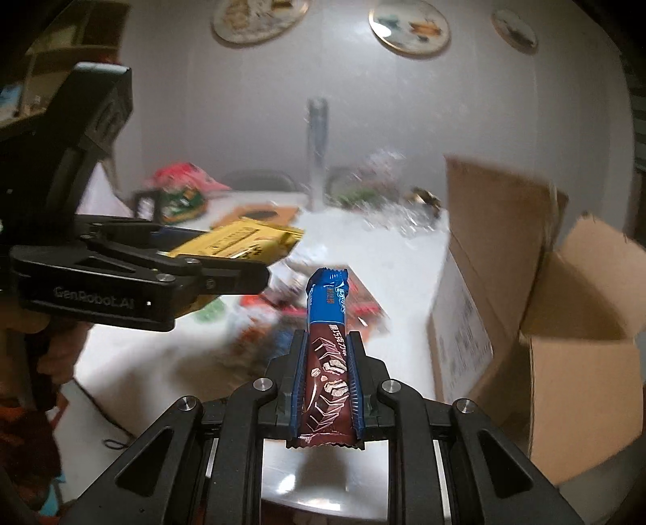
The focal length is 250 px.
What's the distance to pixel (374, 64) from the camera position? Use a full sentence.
Relative to the camera, pixel (374, 64) sits at a depth of 0.830 meters.
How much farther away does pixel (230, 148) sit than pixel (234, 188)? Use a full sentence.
Measured from the camera, pixel (230, 148) sits behind pixel (234, 188) by 0.165 meters.
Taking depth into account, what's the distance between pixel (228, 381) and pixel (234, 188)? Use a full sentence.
The distance from pixel (228, 381) to pixel (234, 188) is 0.974 meters.
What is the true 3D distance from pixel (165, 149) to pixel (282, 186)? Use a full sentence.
The Euclidean distance from pixel (165, 149) to pixel (282, 186) measures 0.934 meters.
